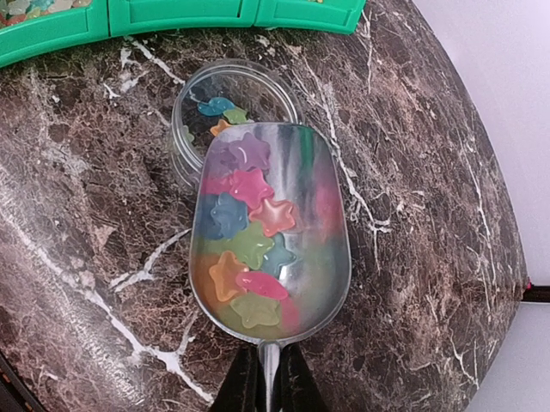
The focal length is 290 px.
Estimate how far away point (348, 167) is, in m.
0.274
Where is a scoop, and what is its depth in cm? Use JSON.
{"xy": [270, 261], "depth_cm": 10.6}
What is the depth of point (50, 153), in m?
0.172
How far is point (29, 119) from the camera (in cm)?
16.6
